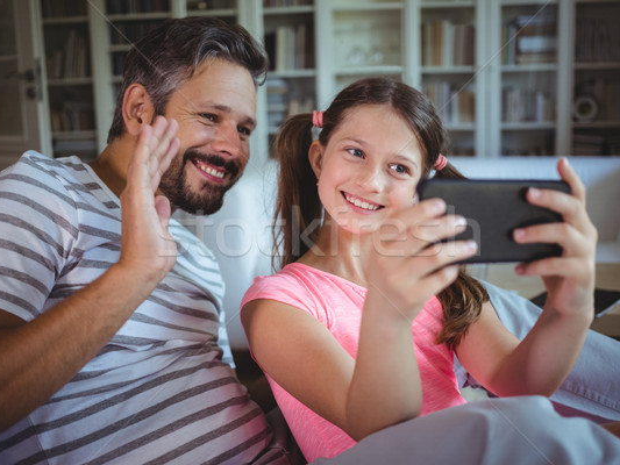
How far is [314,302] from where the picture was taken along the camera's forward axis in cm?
65

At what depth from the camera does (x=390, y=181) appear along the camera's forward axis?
65 cm

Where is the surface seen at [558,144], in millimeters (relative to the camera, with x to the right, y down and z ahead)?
(1335, -471, 2877)

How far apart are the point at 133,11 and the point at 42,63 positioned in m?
0.63

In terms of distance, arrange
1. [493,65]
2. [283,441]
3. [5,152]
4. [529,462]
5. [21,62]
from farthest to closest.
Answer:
[493,65], [21,62], [5,152], [283,441], [529,462]

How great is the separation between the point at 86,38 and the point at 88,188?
246 cm

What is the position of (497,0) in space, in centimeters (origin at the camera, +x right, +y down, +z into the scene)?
(95, -118, 273)

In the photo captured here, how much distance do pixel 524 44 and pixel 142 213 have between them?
2743 millimetres

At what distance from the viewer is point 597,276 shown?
3.76 ft

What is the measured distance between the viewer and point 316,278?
70cm

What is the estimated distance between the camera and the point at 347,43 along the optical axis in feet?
8.99

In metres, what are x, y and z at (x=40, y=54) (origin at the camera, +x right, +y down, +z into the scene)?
(-1.15, -0.76, 2.32)

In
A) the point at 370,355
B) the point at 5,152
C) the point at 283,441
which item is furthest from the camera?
the point at 5,152

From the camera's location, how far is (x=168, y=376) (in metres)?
0.67

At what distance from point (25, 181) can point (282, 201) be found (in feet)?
1.17

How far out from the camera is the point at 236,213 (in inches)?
48.3

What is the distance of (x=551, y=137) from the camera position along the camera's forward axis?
9.73 ft

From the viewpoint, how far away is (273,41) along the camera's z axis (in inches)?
108

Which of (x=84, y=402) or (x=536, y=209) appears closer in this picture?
(x=536, y=209)

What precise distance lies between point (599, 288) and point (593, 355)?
1.26ft

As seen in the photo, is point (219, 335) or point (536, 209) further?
point (219, 335)

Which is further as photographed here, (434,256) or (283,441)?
(283,441)

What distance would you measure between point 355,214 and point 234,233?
603mm
